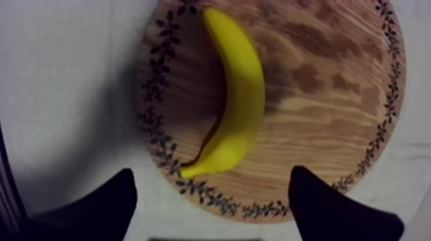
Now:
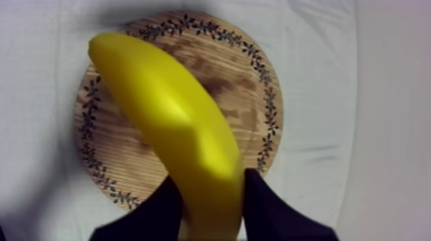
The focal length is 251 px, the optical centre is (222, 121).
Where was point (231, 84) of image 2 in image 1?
[358, 48]
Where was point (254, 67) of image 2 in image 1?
[385, 32]
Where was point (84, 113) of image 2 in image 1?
[152, 62]
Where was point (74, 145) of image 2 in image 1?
[130, 107]
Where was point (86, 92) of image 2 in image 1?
[160, 29]
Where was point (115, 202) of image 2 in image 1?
[182, 192]
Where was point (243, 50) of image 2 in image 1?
[376, 8]
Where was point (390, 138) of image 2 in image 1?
out of view
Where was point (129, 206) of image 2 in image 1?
[201, 199]
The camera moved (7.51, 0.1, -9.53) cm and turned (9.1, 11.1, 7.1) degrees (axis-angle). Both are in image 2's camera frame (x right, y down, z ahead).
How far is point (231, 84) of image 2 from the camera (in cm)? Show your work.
In image 1: (358, 48)
Lens distortion: too large to triangulate
Estimated depth ≈ 35.6 cm
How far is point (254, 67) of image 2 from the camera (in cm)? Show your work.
In image 1: (385, 32)
Lens distortion: too large to triangulate
Estimated depth ≈ 36.0 cm
